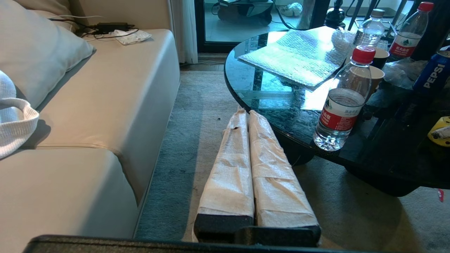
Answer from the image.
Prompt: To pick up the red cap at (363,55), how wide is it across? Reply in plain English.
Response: Side to side, the width of the red cap at (363,55) is about 3.4 centimetres.

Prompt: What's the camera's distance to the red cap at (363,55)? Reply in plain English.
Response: The depth of the red cap at (363,55) is 36.6 centimetres.

